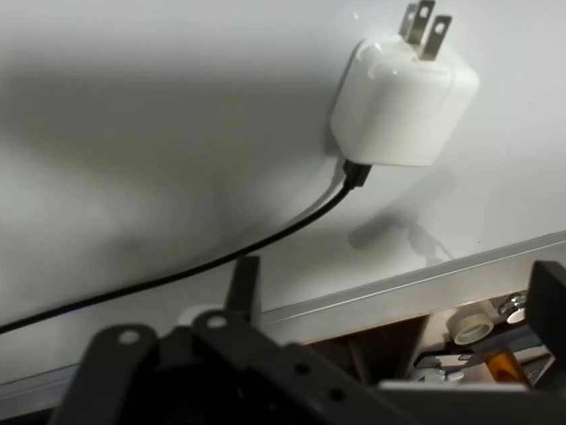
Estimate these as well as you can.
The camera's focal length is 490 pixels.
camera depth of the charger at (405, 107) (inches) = 7.2
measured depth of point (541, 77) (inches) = 8.9
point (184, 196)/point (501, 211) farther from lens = point (501, 211)
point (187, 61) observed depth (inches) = 7.2
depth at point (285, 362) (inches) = 3.6
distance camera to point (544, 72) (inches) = 8.8
